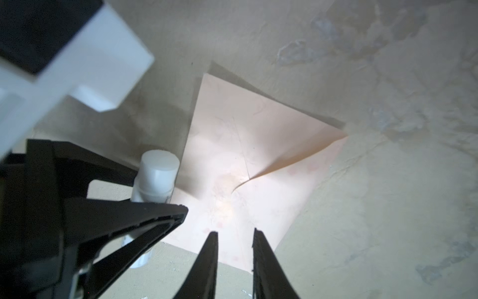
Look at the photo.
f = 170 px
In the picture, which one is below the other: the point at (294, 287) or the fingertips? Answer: the point at (294, 287)
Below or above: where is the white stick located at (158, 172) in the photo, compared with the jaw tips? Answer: above
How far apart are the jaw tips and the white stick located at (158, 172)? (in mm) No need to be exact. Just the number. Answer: 60
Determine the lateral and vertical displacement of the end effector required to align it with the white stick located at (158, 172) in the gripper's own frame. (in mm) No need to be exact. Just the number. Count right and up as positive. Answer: (-47, 28)
